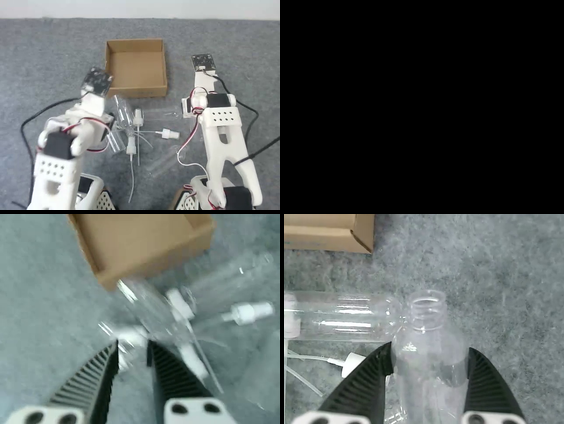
Prompt: What distance is the spot at pixel <418, 256> from the camera at (cm)? Tell me briefly.
Response: About 19.9 centimeters.

Prompt: what is the distance from camera to the spot at pixel <495, 215> minus the distance to the spot at pixel <328, 406>
Measure in cm. Tell me briefly.
Response: 11.7 centimeters more distance.

Prompt: Work out how far the spot at pixel <543, 413> is from the camera's viewpoint. Measure in cm. Tell me briefly.
Response: Maybe 20.6 centimeters.

